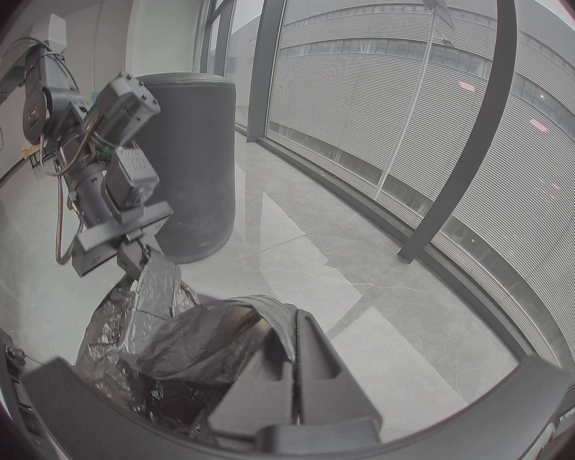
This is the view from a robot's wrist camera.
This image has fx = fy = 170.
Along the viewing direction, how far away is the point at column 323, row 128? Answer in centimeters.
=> 89.7
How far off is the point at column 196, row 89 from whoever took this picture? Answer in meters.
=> 0.207
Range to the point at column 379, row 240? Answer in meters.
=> 0.657
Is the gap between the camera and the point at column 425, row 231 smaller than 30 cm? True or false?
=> False
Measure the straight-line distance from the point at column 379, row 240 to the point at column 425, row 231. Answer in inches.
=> 7.6
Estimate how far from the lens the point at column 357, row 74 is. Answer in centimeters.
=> 60.2
